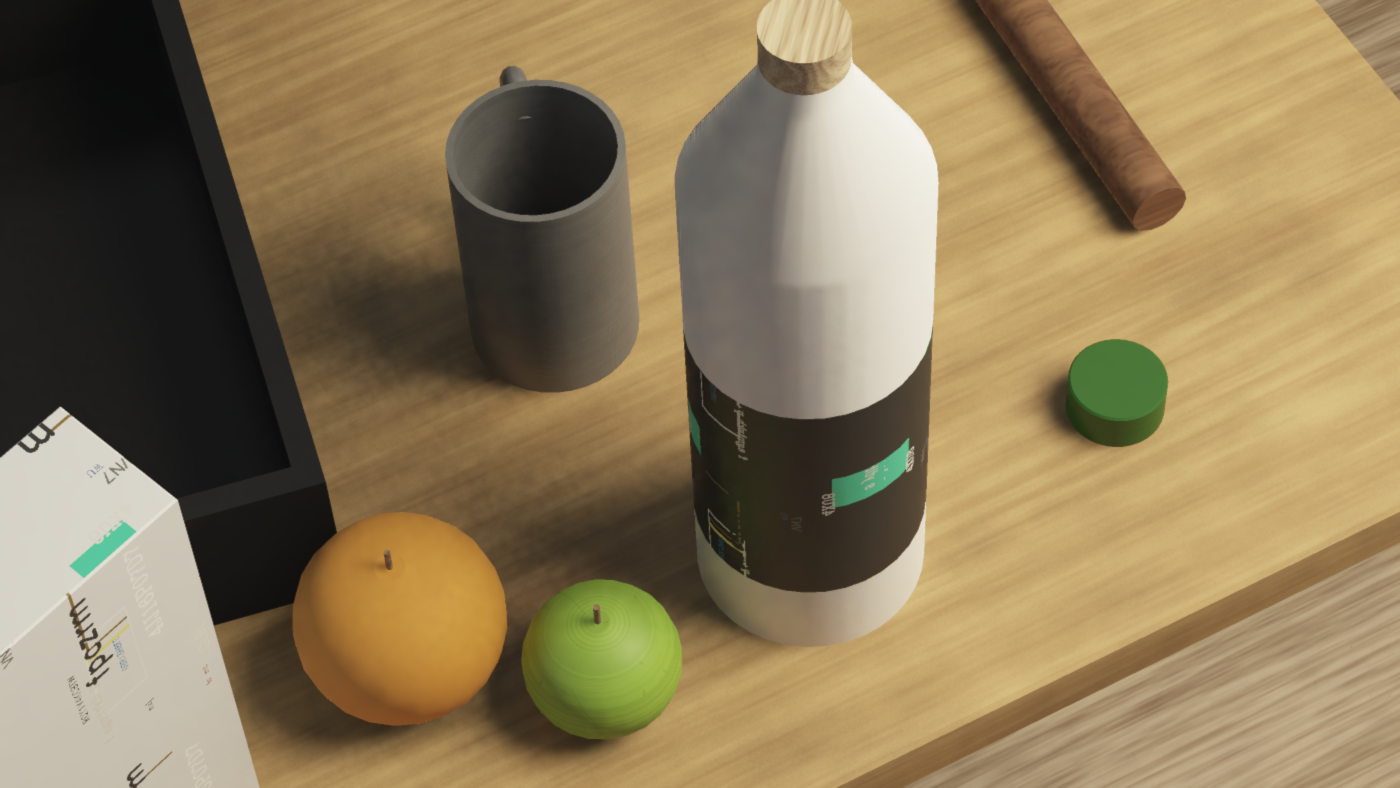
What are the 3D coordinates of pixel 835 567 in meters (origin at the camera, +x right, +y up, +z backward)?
(0.050, -0.064, -1.296)

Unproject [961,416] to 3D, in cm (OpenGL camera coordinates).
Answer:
(10.4, -0.9, -139.9)

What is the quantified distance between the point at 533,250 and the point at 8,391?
23.7cm

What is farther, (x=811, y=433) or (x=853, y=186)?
(x=811, y=433)

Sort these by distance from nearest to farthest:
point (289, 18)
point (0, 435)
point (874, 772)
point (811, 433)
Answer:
1. point (811, 433)
2. point (874, 772)
3. point (0, 435)
4. point (289, 18)

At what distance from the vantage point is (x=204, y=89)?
141.0cm

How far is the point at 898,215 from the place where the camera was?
1.152 metres

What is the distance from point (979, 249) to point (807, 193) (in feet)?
1.053

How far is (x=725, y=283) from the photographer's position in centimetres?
116.5

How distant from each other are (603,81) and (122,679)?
0.418 metres

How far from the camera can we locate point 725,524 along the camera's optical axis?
4.246 feet

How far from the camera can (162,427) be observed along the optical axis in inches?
55.31

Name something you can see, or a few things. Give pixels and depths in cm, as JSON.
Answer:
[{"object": "bottle", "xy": [808, 336], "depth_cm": 117.3}, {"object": "cylinder", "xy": [1116, 392], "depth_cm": 137.9}]

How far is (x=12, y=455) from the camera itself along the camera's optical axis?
3.811 ft

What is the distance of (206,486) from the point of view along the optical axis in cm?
138.8

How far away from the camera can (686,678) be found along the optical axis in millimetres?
1336

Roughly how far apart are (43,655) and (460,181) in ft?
0.920

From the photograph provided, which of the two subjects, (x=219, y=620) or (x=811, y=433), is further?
(x=219, y=620)
